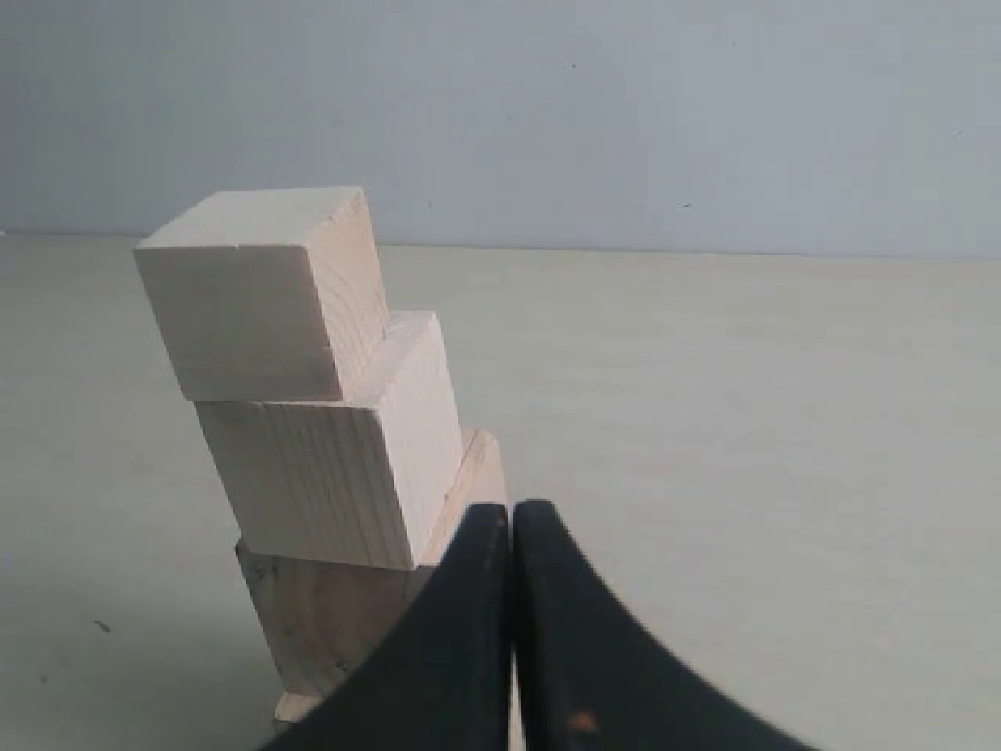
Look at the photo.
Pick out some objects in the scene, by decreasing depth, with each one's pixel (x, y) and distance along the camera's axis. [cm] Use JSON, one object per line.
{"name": "wooden block", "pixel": [319, 621], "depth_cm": 21.8}
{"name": "wooden block", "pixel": [365, 477], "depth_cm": 18.2}
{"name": "wooden block", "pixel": [252, 294], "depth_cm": 16.5}

